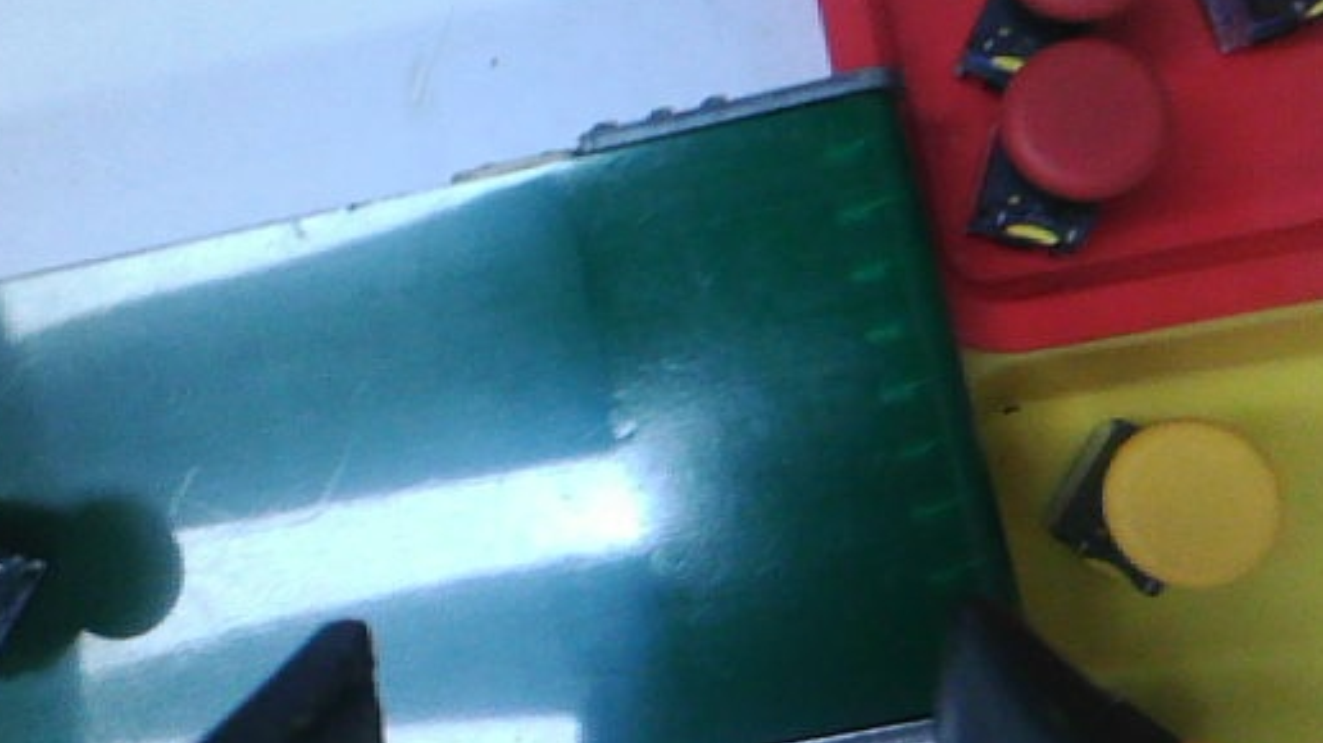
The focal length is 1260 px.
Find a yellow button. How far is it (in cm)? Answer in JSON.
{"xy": [1190, 495], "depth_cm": 28.0}
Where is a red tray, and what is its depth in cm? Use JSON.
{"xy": [1316, 175], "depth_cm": 35.7}
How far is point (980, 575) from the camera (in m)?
0.29
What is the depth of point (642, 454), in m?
0.30
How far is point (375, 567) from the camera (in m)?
0.30
